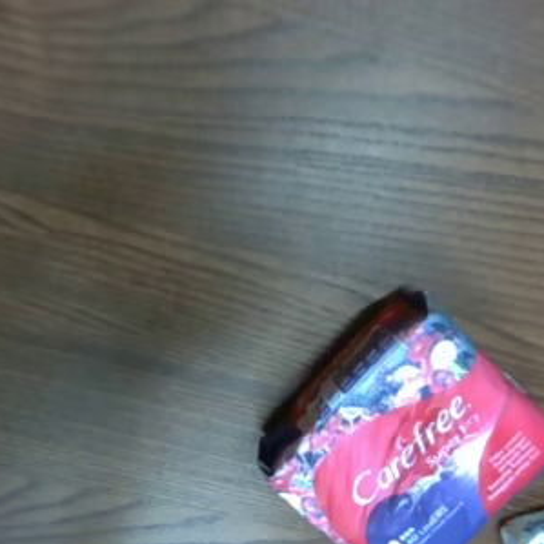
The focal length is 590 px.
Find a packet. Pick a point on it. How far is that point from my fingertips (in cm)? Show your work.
Where the fingertips would meet: pixel (278, 538), depth ≈ 9.5 cm
Packet: pixel (410, 437), depth ≈ 30.0 cm
Ahead = object depth - fingertip depth = 30.0 - 9.5 = 20.5 cm
Right of the fingertips ≈ 6.5 cm
Down from the fingertips ≈ 2.1 cm
Total distance = √(ahead² + right² + down²) = √(20.5² + 6.5² + 2.1²) = 21.6 cm
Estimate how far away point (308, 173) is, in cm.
32.3
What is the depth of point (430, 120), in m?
0.321
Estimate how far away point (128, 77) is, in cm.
30.2
